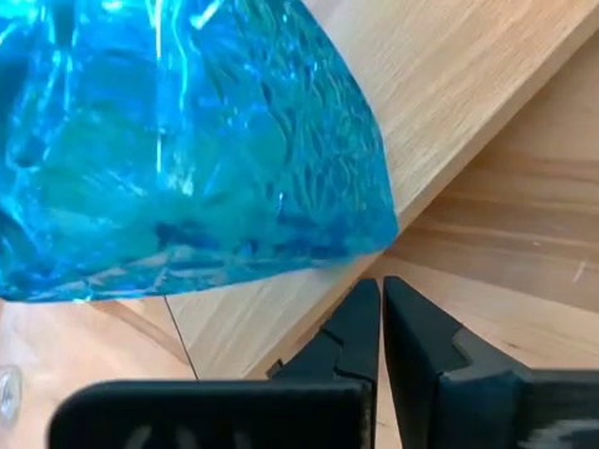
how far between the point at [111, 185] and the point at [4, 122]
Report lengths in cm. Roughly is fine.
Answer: 2 centimetres
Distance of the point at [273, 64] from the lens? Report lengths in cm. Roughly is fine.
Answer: 9 centimetres
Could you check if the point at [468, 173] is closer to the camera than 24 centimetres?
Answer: yes
